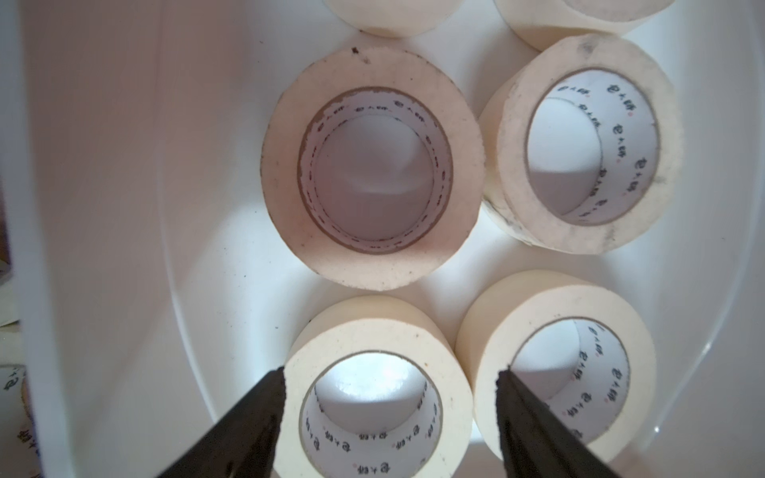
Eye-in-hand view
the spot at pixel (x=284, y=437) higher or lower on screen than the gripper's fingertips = lower
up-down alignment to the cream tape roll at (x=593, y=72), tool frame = up by 9.3 cm
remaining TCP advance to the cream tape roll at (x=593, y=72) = 5.3 cm
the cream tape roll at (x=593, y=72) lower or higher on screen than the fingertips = higher
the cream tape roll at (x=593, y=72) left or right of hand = right
